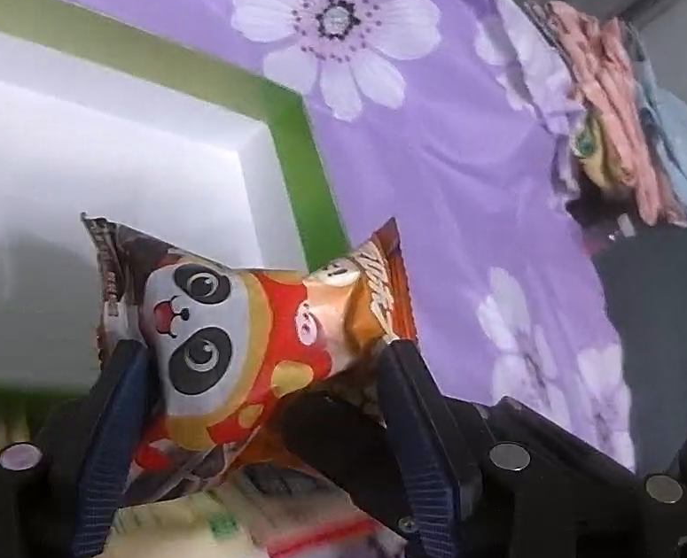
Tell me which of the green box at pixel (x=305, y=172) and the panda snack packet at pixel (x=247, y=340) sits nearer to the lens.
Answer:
The panda snack packet.
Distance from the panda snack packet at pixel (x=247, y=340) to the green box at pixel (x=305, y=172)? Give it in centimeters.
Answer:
Approximately 23.2 centimeters.
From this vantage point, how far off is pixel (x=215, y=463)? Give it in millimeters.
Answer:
Approximately 115 millimeters.
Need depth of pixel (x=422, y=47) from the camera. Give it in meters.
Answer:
Approximately 0.577 meters.
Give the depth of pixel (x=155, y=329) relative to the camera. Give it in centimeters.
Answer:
Approximately 11.0 centimeters.
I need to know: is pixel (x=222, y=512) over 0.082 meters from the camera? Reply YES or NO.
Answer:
YES.
